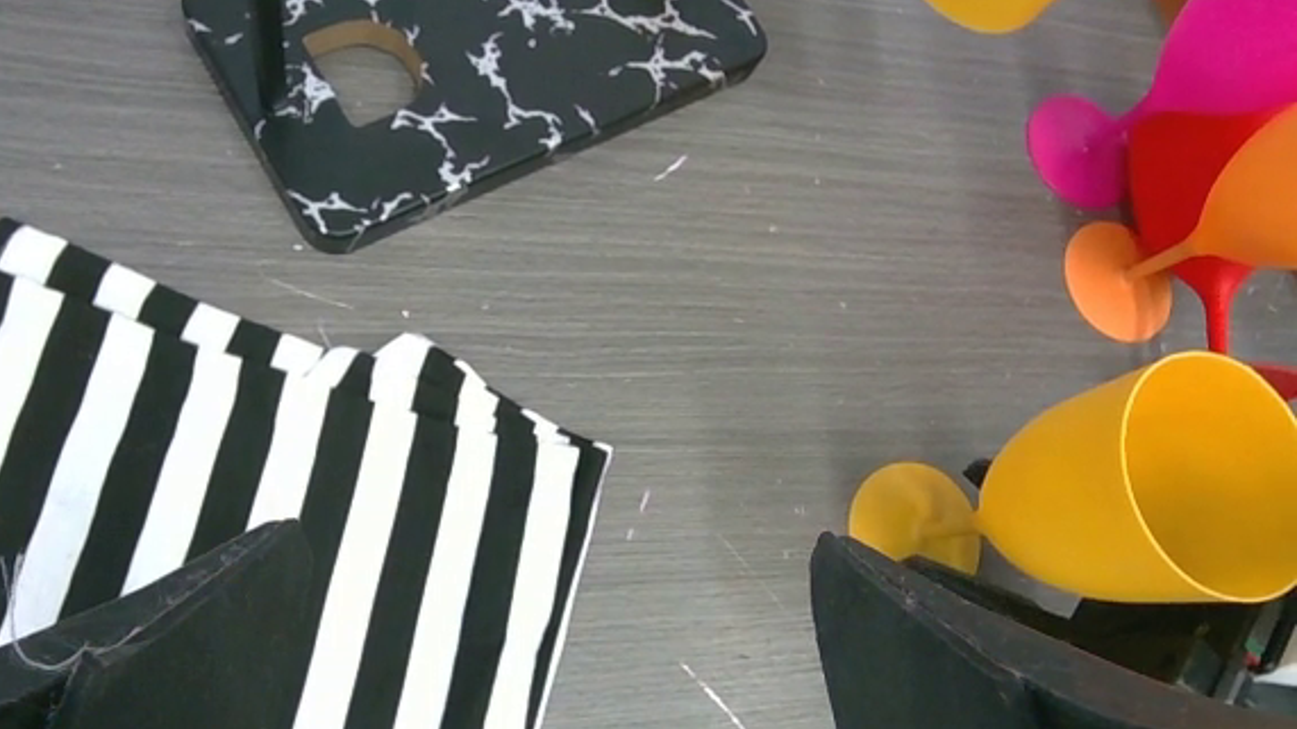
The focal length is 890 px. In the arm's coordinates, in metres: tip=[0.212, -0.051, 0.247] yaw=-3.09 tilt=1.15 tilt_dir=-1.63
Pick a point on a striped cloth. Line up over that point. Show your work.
Striped cloth: pixel (73, 425)
Spot straight below the gripper: (432, 621)
Error right in the picture ≈ -0.143 m
Error up in the picture ≈ 0.072 m
Picture right, in the arm's axes = (cos(yaw), sin(yaw)) = (cos(-3.09), sin(-3.09)) = (-0.999, -0.052)
Picture up, in the arm's axes = (-sin(yaw), cos(yaw)) = (0.052, -0.999)
Move = error right * picture right + error up * picture up = -0.143 * (-0.999, -0.052) + 0.072 * (0.052, -0.999) = (0.147, -0.064) m
New position = tip + move = (0.212, -0.051) + (0.147, -0.064) = (0.359, -0.115) m
Distance to move = sqrt(0.147^2 + (-0.064)^2) = 0.160 m
Lined up already (within 0.02 m)? 0.160 >= 0.02, so no
